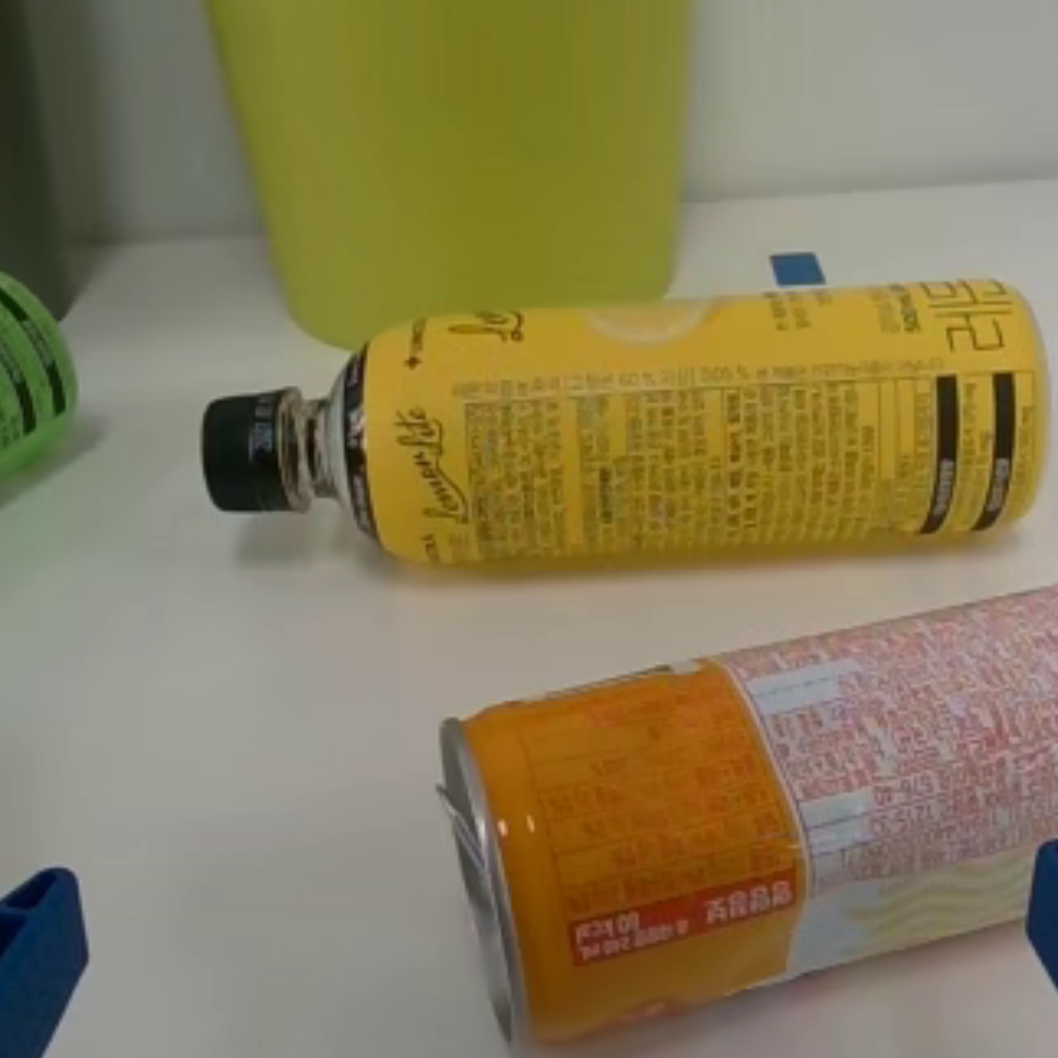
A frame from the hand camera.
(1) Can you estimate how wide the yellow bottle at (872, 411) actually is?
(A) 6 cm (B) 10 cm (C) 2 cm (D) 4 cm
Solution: A
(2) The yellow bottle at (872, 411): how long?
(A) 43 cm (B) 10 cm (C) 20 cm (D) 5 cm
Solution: C
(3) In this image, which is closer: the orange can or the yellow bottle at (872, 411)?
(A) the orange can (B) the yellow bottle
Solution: A
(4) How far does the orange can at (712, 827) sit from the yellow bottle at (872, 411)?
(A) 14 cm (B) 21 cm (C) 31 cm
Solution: A
